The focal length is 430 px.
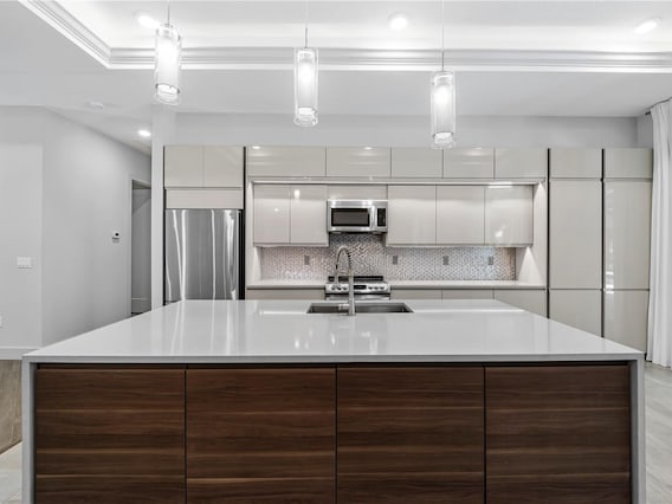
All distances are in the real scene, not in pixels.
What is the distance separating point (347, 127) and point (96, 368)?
389 cm

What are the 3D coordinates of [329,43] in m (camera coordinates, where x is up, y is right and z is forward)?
(1.76, -0.05, 3.61)

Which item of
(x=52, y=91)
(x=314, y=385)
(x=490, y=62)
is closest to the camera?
(x=314, y=385)

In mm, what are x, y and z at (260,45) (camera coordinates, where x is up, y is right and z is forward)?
(1701, -616, 3558)

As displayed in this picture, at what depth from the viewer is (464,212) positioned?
15.3 ft

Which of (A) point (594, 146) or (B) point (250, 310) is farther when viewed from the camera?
(A) point (594, 146)

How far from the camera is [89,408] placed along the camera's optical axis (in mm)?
1604

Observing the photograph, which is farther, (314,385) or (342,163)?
(342,163)

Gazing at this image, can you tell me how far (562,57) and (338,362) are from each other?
131 inches

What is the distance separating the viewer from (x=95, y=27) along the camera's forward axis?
3439mm

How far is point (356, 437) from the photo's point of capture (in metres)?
1.62

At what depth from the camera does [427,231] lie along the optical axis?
15.3 ft

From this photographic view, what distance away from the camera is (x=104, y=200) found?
601cm

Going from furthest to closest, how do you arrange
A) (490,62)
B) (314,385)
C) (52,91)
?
(52,91) → (490,62) → (314,385)

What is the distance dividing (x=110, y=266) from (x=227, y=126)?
112 inches

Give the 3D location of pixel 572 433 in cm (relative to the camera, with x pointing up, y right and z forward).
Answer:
(-69, 89, 160)

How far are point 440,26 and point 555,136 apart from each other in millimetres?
2262

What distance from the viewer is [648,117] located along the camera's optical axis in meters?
4.59

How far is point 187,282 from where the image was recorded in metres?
4.46

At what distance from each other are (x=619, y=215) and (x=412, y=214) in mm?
2185

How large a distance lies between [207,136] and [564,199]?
396 centimetres

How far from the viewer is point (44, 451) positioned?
159cm

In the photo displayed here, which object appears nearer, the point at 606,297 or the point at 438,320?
the point at 438,320
